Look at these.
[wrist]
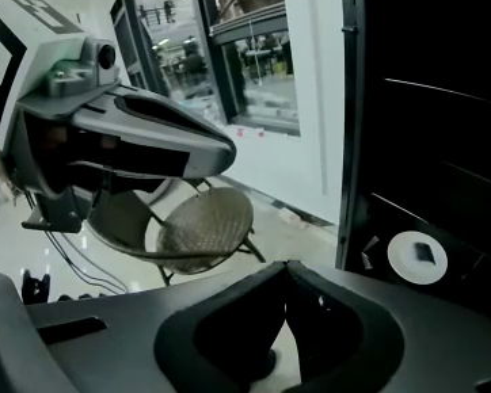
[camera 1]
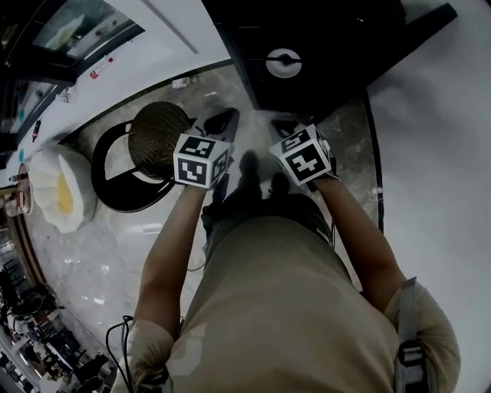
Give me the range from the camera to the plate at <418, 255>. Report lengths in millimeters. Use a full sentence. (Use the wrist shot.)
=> The z-distance from the camera to the plate at <418, 255> is 386 mm.
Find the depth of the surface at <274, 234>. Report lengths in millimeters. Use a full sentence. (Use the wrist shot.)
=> The range from the camera to the surface at <274, 234> is 1140 mm.
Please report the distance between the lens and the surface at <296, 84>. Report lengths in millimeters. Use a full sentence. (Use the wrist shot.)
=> Seen from the camera, the surface at <296, 84> lies at a depth of 647 mm.
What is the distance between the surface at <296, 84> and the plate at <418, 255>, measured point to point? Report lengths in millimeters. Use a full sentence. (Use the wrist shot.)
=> The surface at <296, 84> and the plate at <418, 255> are 655 mm apart.
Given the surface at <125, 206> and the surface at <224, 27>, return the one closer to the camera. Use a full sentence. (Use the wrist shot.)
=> Of the surface at <125, 206> and the surface at <224, 27>, the one in front from the camera's view is the surface at <125, 206>.
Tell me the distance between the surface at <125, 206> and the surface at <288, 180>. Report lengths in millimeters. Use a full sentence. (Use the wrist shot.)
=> In the real scene, the surface at <125, 206> and the surface at <288, 180> are separated by 726 mm, point to point.
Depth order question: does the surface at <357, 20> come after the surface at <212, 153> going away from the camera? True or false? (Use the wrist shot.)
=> true
